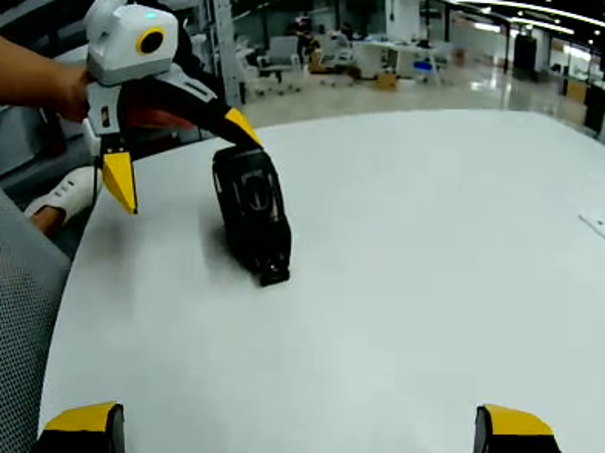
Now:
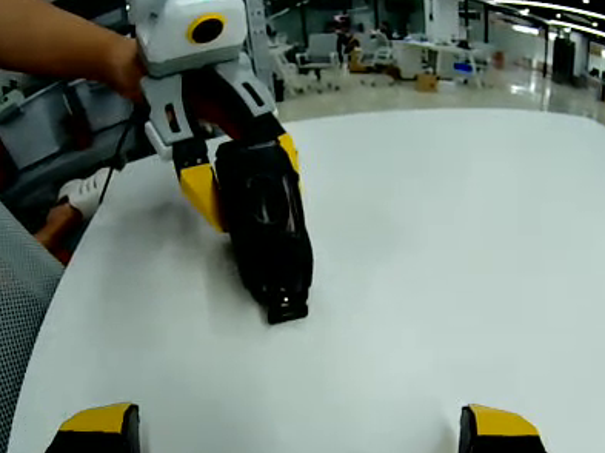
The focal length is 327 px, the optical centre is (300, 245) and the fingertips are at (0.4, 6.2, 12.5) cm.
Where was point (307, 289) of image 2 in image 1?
[288, 258]
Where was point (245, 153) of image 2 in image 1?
[239, 157]
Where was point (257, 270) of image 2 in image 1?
[249, 247]
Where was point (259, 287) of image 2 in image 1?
[251, 260]
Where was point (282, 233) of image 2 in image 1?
[268, 216]
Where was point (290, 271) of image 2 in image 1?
[274, 245]
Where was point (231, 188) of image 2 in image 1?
[228, 184]
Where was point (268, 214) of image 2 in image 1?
[260, 203]
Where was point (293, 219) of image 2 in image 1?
[276, 206]
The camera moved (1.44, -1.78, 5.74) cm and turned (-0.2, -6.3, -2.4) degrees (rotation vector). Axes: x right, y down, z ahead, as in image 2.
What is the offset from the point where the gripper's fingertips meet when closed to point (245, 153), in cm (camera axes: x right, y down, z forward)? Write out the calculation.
Match in image 1: (239, 157)
Lens distortion: small
With the camera's turn undone = (239, 157) rotated by (0.2, 6.3, 2.4) degrees = (279, 155)
Parallax in x = 279 - 245 = 34 px
Pixels from centre = 279 - 300 = -21 px
Depth = (focal length · move right - pixels from centre · move ahead) / parallax = (327 · 1.44 - (-21) · 5.74) / 34 = (470.88 - (-120.54)) / 34 = 591.42 / 34 = 17.4 cm
Right of the camera ≈ -3.0 cm
Down from the camera ≈ -5.1 cm
From the fingertips = (right, down, depth) - fingertips = (-3.0, -5.1, 17.4) - (0.4, 6.2, 12.5) = (-3.4, -11.3, 4.9) cm
Between the fingers? no
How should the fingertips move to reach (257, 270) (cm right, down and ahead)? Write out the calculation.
Match in image 1: (249, 247)
Lens distortion: small
With the camera's turn undone = (249, 247) rotated by (0.2, 6.3, 2.4) degrees = (285, 244)
Parallax in x = 285 - 257 = 28 px
Pixels from centre = 285 - 300 = -15 px
Depth = (focal length · move right - pixels from centre · move ahead) / parallax = (327 · 1.44 - (-15) · 5.74) / 28 = (470.88 - (-86.1)) / 28 = 556.98 / 28 = 19.9 cm
Right of the camera = (x - centre x) · depth / focal length = (257 - 300) · 19.9 / 327 = -2.6 cm
Down from the camera = (y - centre y) · depth / focal length = (270 - 245) · 19.9 / 327 = 1.5 cm
From the fingertips = (right, down, depth) - fingertips = (-2.6, 1.5, 19.9) - (0.4, 6.2, 12.5) = (-3.0, -4.7, 7.4) cm
Between the fingers? no
